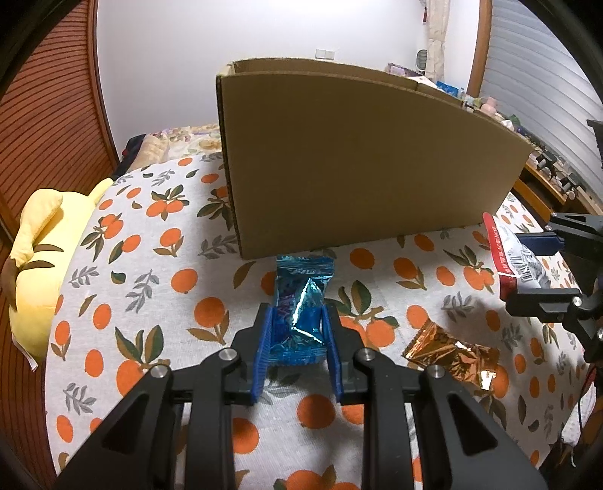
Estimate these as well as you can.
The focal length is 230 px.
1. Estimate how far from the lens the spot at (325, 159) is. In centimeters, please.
Roughly 11.3 centimeters.
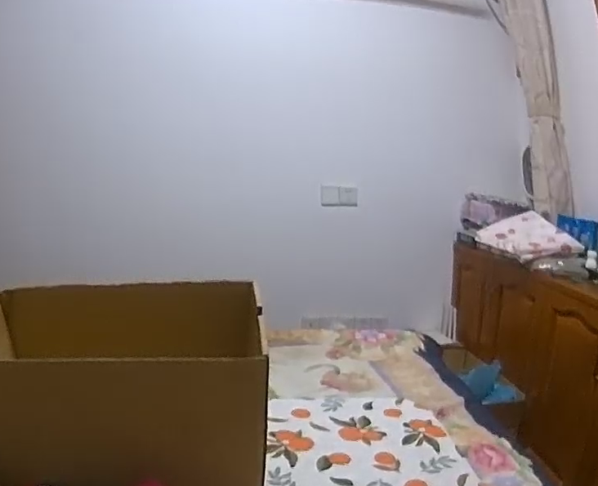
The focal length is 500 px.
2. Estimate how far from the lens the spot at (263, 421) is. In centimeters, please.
Roughly 32.3 centimeters.
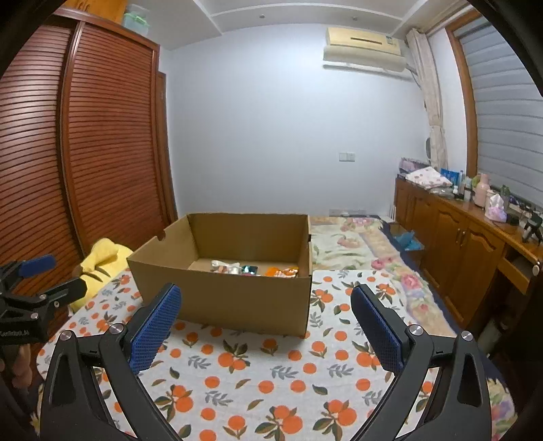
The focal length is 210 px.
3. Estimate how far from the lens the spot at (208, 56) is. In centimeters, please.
Roughly 168.4 centimeters.
